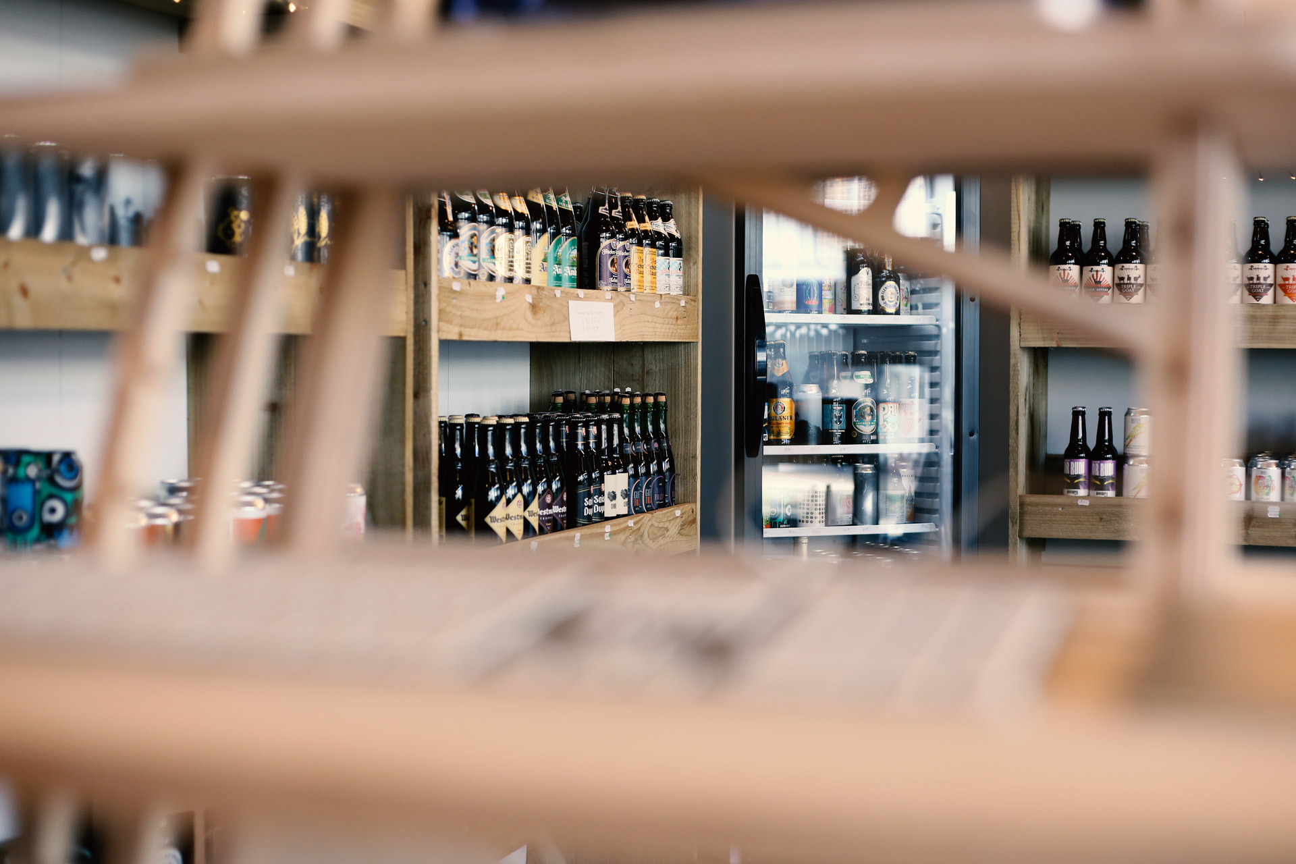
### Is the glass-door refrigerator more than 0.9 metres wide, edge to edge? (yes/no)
no

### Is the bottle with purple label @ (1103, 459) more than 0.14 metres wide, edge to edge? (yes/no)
no

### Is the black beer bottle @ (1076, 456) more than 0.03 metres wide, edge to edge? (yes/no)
yes

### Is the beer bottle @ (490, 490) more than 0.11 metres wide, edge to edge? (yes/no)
no

